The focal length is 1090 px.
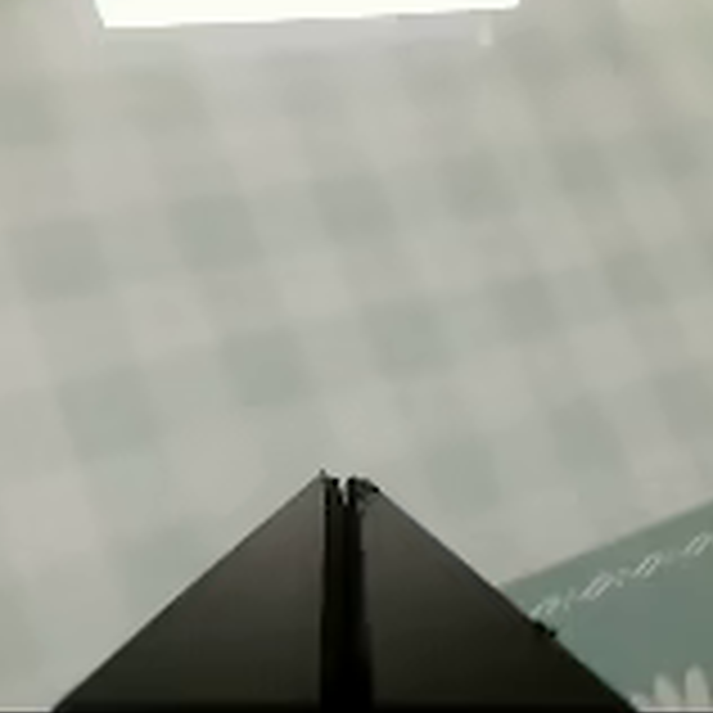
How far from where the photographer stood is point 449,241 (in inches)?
22.99

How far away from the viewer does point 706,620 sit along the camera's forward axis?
0.562 metres

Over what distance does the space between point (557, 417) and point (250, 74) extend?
243 mm

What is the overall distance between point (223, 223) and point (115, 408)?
11.2 cm

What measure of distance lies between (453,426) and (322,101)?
0.189 m

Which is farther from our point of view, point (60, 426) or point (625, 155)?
point (625, 155)

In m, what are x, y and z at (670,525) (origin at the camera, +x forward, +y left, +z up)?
(0.576, -0.167, -0.090)

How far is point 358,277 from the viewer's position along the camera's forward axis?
0.557 m

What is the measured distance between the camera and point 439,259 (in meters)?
0.578

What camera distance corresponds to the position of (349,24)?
607 mm

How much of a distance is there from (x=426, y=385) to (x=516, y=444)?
57mm

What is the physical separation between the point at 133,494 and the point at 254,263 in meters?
0.132

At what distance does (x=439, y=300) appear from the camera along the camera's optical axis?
0.571 meters

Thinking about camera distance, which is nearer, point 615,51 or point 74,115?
point 74,115

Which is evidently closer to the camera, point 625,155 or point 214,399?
point 214,399

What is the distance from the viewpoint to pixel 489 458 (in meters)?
0.548

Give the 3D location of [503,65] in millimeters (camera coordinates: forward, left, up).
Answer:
(640, -87, 172)

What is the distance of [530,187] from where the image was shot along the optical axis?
2.026 feet

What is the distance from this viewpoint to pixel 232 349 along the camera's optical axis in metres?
0.515

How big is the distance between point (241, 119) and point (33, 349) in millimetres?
167

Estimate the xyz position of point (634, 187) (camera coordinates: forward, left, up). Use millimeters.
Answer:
(648, -166, 102)
